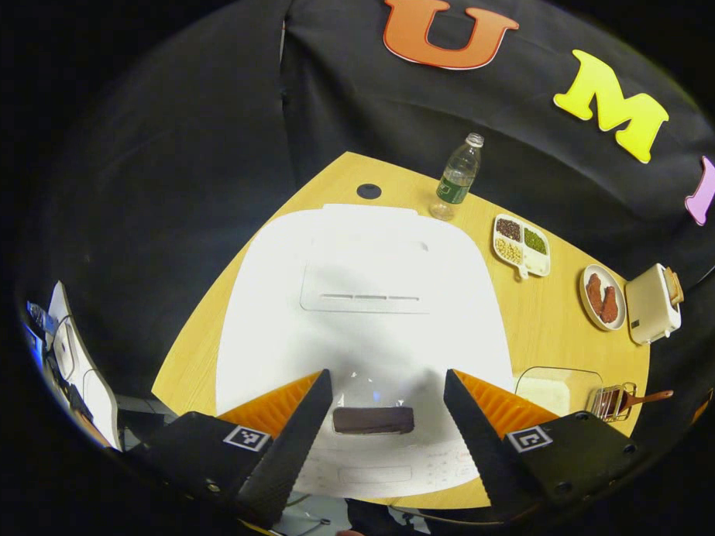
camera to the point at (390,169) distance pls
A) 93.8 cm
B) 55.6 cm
B
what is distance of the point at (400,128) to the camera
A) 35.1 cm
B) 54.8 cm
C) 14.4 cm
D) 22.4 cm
B
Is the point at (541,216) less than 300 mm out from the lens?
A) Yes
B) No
B
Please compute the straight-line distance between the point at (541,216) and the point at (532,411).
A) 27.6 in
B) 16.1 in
A
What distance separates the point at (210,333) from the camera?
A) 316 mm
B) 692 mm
A
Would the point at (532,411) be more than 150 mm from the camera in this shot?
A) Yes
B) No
B
